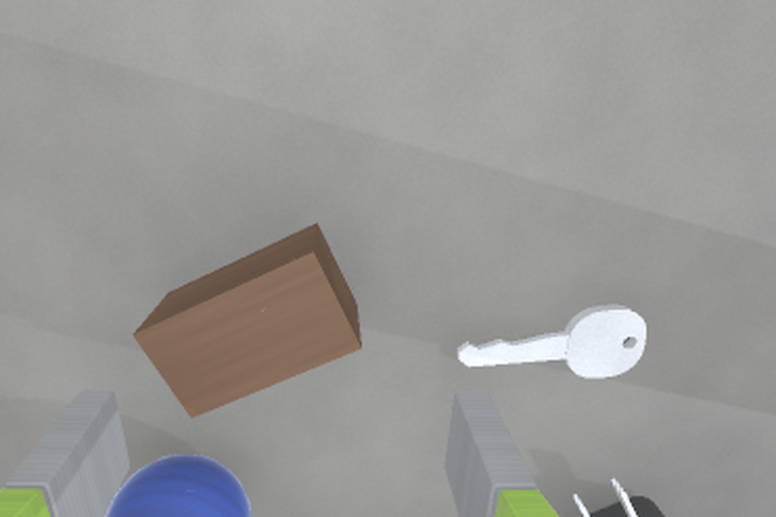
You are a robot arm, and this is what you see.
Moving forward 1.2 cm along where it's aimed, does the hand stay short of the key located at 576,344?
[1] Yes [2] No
[1] Yes
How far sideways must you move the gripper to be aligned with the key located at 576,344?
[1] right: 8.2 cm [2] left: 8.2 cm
[1] right: 8.2 cm
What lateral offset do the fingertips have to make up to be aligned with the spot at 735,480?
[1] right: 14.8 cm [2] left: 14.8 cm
[1] right: 14.8 cm
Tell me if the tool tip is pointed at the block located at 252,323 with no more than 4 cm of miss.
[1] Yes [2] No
[1] Yes
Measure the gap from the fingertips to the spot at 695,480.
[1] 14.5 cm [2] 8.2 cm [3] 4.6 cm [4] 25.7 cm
[1] 14.5 cm
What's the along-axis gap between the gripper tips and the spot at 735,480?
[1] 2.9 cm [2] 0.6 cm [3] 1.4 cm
[1] 2.9 cm
